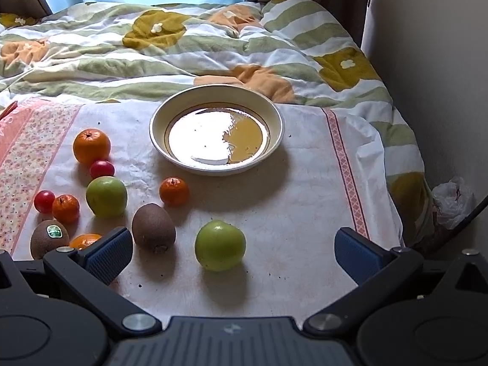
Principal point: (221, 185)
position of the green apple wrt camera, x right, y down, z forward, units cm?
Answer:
-1.1, 9.0, 30.7
